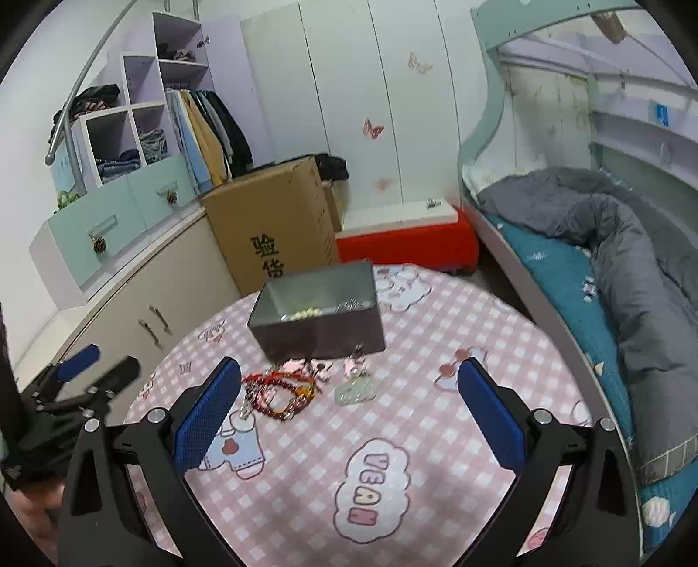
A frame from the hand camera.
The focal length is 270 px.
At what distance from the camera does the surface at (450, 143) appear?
Somewhere near 1.36m.

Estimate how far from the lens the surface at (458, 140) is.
The camera is 1.34m from the surface at (458, 140).

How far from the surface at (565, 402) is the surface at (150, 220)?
Just about 1.20m.

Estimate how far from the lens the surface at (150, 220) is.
Approximately 0.80m.

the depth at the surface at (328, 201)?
It's roughly 1.31m from the lens.

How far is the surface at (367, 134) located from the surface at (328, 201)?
Just about 0.50m.

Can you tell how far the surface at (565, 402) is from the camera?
The camera is 0.18m from the surface at (565, 402).

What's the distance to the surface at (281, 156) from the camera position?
It's roughly 1.49m from the lens.

